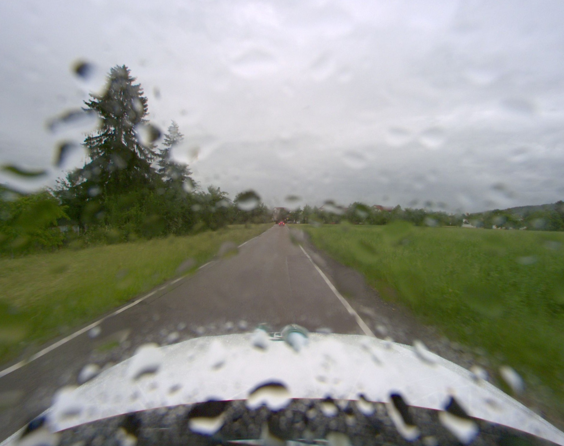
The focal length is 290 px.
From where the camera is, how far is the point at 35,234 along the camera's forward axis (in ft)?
48.7

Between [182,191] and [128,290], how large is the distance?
28.4 meters

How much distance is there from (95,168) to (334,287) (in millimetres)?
34087

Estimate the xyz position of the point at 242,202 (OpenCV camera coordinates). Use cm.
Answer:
(-894, -452, 6482)

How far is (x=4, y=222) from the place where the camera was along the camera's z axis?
1476cm

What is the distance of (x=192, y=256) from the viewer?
1203 centimetres

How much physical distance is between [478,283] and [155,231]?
86.8 ft

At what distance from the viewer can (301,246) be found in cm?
1898

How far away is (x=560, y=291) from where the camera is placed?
4.89 m

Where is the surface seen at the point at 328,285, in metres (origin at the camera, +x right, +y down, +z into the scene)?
(1.15, 1.54, 7.15)

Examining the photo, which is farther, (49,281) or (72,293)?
(49,281)

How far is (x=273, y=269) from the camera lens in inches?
379

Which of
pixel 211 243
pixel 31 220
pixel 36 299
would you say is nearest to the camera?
pixel 36 299

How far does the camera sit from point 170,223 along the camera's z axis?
101 ft

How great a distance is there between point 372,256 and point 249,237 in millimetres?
22405

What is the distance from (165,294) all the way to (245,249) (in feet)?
35.0

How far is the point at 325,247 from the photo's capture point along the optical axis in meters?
16.5

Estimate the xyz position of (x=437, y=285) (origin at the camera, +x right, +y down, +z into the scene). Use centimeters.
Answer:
(278, 111, 522)

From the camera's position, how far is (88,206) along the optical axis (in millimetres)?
27786

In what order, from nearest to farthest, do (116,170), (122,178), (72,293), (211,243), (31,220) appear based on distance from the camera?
1. (72,293)
2. (211,243)
3. (31,220)
4. (122,178)
5. (116,170)

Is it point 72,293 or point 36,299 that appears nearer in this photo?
point 36,299

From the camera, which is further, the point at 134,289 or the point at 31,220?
the point at 31,220

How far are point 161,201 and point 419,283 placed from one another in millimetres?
28737
